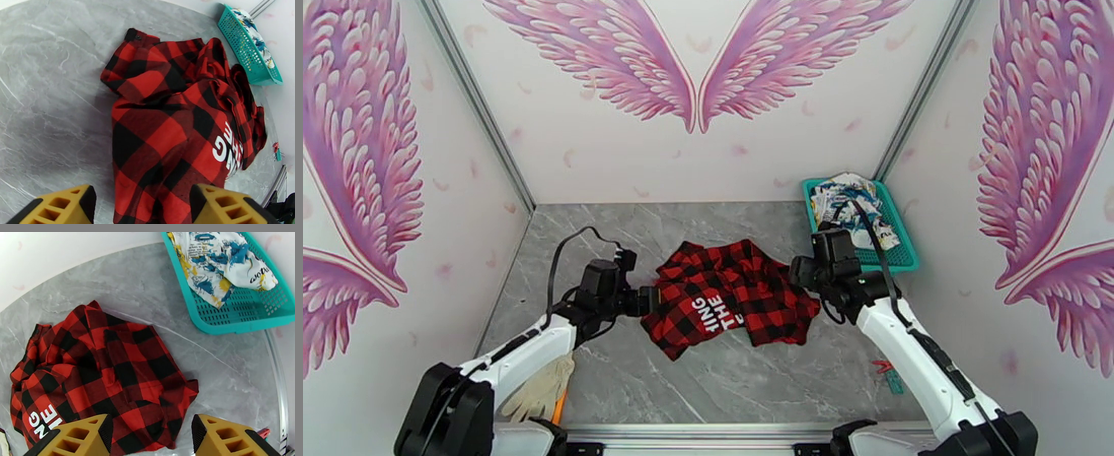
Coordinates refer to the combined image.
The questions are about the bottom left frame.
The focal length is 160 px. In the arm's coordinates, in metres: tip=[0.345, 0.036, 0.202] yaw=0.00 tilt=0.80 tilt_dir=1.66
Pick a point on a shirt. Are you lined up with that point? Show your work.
Shirt: pixel (110, 379)
Going straight down, the gripper lands at: (162, 405)
Error right in the picture ~ -0.088 m
Error up in the picture ~ 0.044 m
Picture right, in the arm's axes = (cos(yaw), sin(yaw)) = (cos(0.00), sin(0.00)) = (1.000, 0.000)
Picture up, in the arm's axes = (-sin(yaw), cos(yaw)) = (0.000, 1.000)
Move = error right * picture right + error up * picture up = -0.088 * (1.000, 0.000) + 0.044 * (0.000, 1.000) = (-0.088, 0.044) m
New position = tip + move = (0.345, 0.036) + (-0.088, 0.044) = (0.257, 0.080) m
Length of the move = sqrt((-0.088)**2 + 0.044**2) = 0.098 m
Lined up (within 0.02 m)? 0.098 >= 0.02, so no
